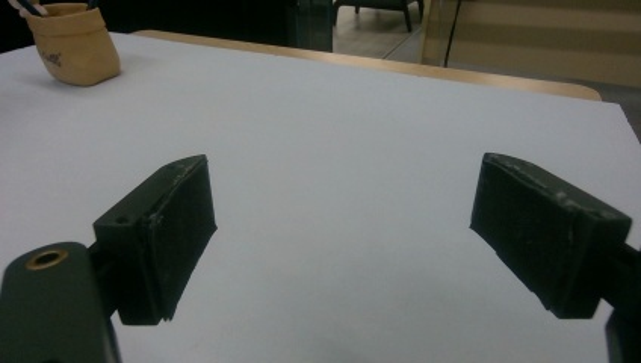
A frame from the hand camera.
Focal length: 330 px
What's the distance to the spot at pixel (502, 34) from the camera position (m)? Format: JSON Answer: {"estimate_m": 1.305}
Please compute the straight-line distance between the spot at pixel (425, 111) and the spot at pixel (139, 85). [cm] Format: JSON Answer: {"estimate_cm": 33.0}
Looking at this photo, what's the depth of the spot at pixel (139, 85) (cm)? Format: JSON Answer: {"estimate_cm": 39.1}
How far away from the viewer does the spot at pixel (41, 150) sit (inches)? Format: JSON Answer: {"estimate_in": 11.0}
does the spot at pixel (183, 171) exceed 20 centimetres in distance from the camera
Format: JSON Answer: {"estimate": false}
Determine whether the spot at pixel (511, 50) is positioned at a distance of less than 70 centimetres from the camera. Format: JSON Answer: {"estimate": false}
